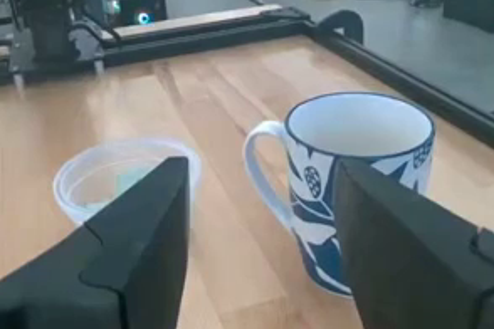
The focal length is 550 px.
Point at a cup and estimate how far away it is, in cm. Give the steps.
Pixel: (367, 126)
Endpoints: (289, 228), (384, 96)
Apparent span = √((384 - 289)² + (228 - 96)²) = 163 px
Actual span ≈ 10.5 cm
Distance = focal length · actual span / apparent span = 550 · 10.5 / 163 = 35.4 cm
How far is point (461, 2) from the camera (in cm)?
348.6
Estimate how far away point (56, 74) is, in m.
0.748
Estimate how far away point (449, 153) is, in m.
0.488
